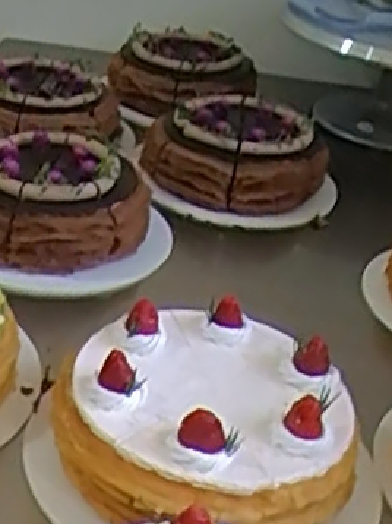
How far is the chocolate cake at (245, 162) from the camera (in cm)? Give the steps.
Opposite edges: (145, 135), (327, 171)
True span ≈ 18.5 cm
Span in the image = √((327 - 145)² + (171 - 135)²) = 186 px
Focal length ≈ 890 px
Distance = focal length × true span / span in the image = 890 × 18.5 / 186 = 88.5 cm
